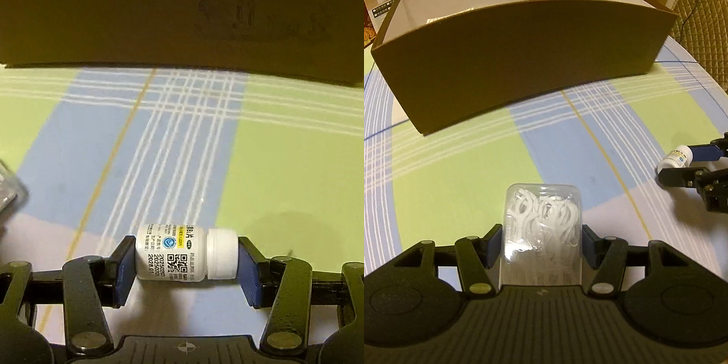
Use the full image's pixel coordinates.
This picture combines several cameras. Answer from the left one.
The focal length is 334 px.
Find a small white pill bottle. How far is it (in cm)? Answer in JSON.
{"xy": [185, 255], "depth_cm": 13.0}
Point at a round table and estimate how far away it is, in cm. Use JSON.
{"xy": [320, 168], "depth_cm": 19.9}
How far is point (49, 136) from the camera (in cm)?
24.8
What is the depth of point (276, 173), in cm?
20.2
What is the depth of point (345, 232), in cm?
17.4
